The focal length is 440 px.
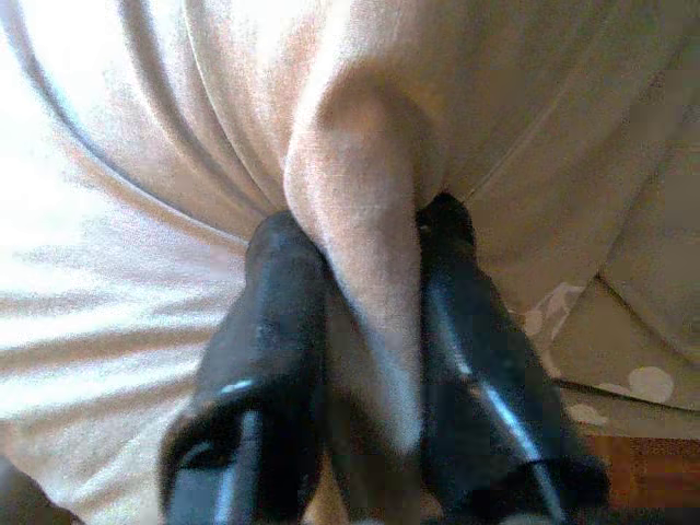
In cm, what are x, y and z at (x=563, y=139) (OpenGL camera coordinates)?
(4.6, 2.4, -9.2)

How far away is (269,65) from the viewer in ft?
0.224

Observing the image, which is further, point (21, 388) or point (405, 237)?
point (21, 388)

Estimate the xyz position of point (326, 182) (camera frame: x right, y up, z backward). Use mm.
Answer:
(-3, 10, -62)

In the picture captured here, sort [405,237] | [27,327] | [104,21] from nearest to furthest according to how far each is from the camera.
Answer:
[405,237] → [104,21] → [27,327]

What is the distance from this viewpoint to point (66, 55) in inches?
3.69

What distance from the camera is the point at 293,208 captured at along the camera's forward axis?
2.80 inches

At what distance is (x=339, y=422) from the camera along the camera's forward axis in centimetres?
6.5

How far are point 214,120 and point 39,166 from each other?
0.161 feet

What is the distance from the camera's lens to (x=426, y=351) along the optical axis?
6.3 centimetres

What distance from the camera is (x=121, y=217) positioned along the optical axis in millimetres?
101

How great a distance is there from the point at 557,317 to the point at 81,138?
0.439ft

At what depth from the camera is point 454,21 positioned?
5.9 cm

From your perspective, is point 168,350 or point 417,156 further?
point 168,350

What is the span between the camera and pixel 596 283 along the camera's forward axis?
0.436ft

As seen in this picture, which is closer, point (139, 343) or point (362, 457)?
point (362, 457)

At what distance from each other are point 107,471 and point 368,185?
0.098 metres

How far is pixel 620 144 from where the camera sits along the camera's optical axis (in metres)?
0.099

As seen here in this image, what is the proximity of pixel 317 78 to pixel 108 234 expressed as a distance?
0.070 meters

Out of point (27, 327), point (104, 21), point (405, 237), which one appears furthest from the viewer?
point (27, 327)

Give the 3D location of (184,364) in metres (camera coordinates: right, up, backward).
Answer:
(-0.036, -0.024, -0.098)

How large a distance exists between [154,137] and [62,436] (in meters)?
0.078

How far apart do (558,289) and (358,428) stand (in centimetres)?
8.4
